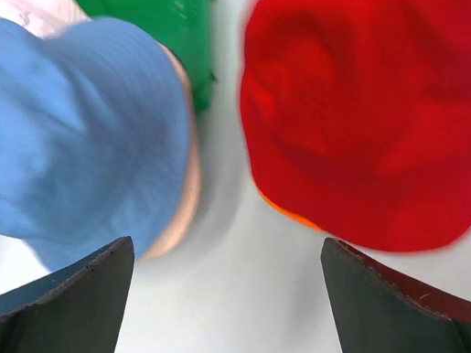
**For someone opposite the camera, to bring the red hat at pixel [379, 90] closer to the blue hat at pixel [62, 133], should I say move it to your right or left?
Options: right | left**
right

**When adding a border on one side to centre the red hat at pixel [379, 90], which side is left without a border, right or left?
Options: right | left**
left

